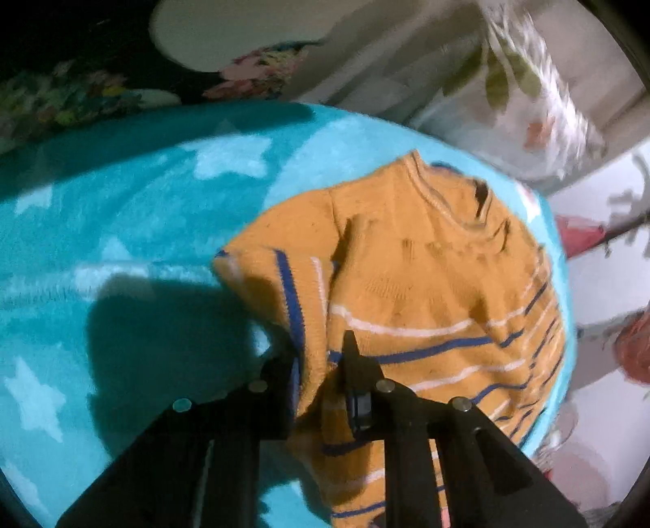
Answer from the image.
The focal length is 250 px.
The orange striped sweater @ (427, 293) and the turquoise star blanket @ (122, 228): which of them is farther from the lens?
the orange striped sweater

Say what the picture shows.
The picture shows a black two-fingered gripper at a striped mustard-orange garment lying on turquoise fabric with a star pattern.

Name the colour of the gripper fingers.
The gripper fingers are black.

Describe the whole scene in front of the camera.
A mustard-orange top with white and navy stripes lies on a turquoise surface patterned with pale stars, and two black gripper fingers reach in from the bottom. Behind it are floral-patterned fabrics, with pale fabric printed with leaves near the top right. A white area with some reddish items is on the right.

